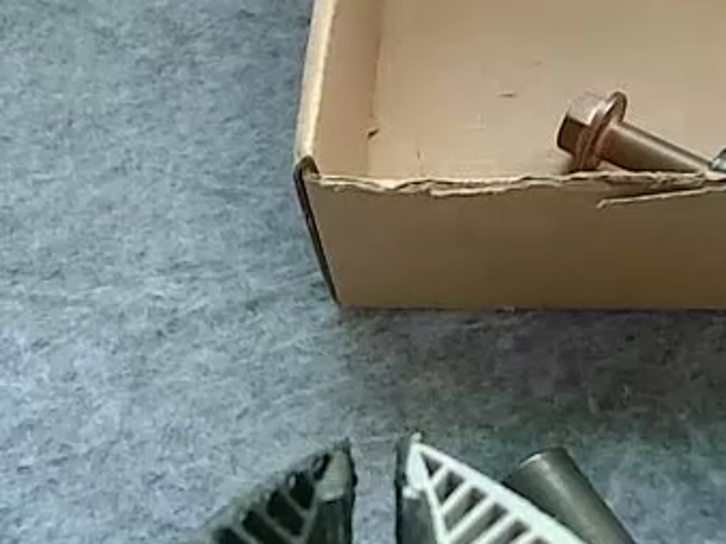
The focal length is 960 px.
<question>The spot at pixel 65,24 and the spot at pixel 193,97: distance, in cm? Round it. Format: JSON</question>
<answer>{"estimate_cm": 5}</answer>
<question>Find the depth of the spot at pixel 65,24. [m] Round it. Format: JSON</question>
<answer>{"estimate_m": 0.29}</answer>
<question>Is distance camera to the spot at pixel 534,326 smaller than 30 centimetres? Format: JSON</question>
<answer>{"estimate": true}</answer>
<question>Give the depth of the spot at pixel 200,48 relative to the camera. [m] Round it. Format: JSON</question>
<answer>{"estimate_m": 0.28}</answer>
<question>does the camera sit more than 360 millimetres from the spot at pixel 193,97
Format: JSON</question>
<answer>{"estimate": false}</answer>
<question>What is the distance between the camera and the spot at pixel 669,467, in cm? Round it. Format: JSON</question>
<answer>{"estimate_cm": 19}</answer>
